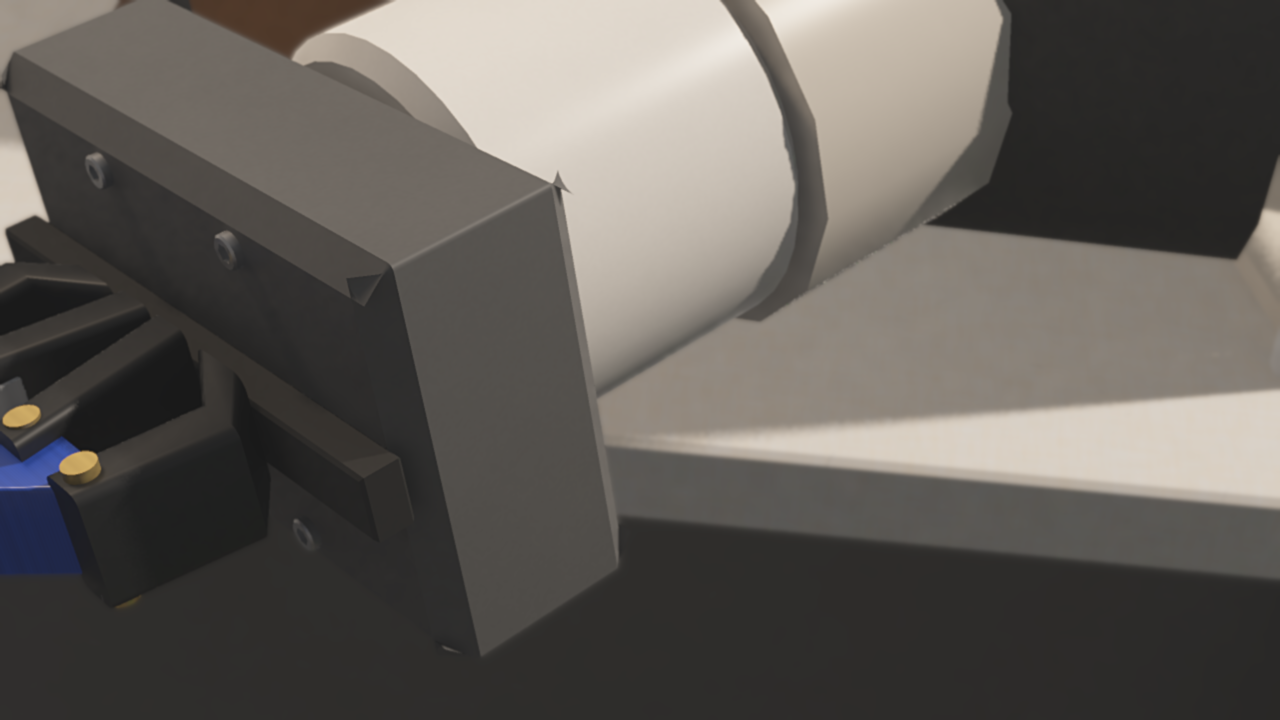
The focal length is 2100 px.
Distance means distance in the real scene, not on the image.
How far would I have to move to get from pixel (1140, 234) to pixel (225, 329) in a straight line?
~155 mm.
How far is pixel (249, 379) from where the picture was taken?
~267 mm.
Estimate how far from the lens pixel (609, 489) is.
~277 mm.
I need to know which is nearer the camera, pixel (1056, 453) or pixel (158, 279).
Pixel (158, 279).
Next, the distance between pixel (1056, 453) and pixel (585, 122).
~318 mm.
